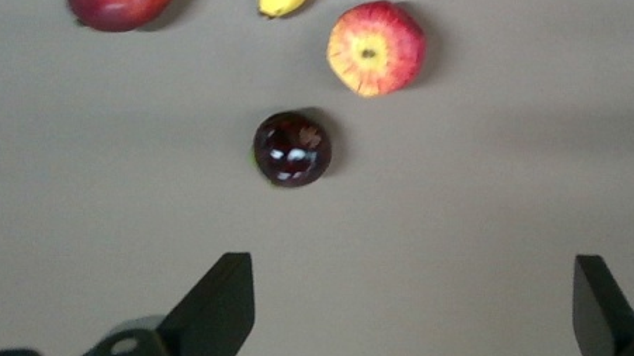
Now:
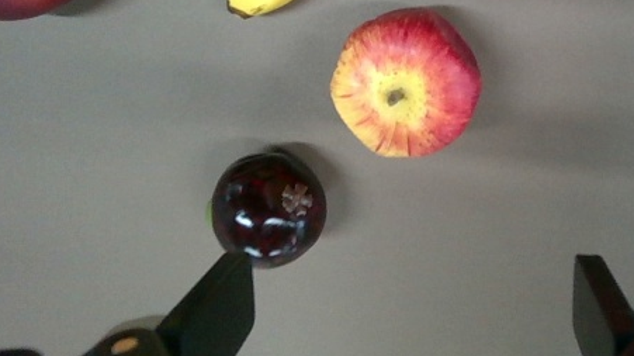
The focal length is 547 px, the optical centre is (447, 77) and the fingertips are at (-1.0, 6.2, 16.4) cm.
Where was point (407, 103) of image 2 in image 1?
[375, 57]
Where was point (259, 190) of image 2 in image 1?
[284, 131]
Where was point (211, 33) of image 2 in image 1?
[248, 33]
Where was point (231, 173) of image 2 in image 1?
[265, 123]
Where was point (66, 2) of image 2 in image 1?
[155, 17]
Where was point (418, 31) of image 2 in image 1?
[378, 9]
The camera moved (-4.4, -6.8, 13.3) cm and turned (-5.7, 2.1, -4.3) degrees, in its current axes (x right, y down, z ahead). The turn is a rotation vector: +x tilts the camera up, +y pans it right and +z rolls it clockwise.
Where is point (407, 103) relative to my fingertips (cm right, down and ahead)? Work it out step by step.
Same point in image 1: (375, 57)
Lens distortion: small
With the camera's turn undone = (375, 57) rotated by (5.7, -2.1, 4.3) degrees = (358, -4)
Disparity in y = -4 - 103 = -107 px
Pixels from centre = -4 - 77 = -81 px
Depth = (focal length * move down - pixels from centre * move ahead) / disparity = (547 * (-6.8) - (-81) * 13.3) / (-107) = (-3719.6 - (-1077.3)) / (-107) = -2642.3 / (-107) = 24.7 cm
Right of the camera = (x - centre x) * depth / focal length = (407 - 447) * 24.7 / 547 = -1.8 cm
Down from the camera = (y - centre y) * depth / focal length = (103 - 77) * 24.7 / 547 = 1.2 cm
From the fingertips = (right, down, depth) - fingertips = (-1.8, 1.2, 24.7) - (-1.0, 6.2, 16.4) = (-0.8, -5.0, 8.3) cm
Between the fingers? no
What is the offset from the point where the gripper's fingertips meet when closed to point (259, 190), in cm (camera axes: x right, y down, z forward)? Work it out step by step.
Same point in image 1: (284, 131)
Lens distortion: small
With the camera's turn undone = (284, 131) rotated by (5.7, -2.1, 4.3) degrees = (261, 64)
Disparity in y = 64 - 190 = -126 px
Pixels from centre = 64 - 77 = -13 px
Depth = (focal length * move down - pixels from centre * move ahead) / disparity = (547 * (-6.8) - (-13) * 13.3) / (-126) = (-3719.6 - (-172.9)) / (-126) = -3546.7 / (-126) = 28.1 cm
Right of the camera = (x - centre x) * depth / focal length = (259 - 447) * 28.1 / 547 = -9.7 cm
Down from the camera = (y - centre y) * depth / focal length = (190 - 77) * 28.1 / 547 = 5.8 cm
From the fingertips = (right, down, depth) - fingertips = (-9.7, 5.8, 28.1) - (-1.0, 6.2, 16.4) = (-8.7, -0.4, 11.7) cm
Between the fingers? no
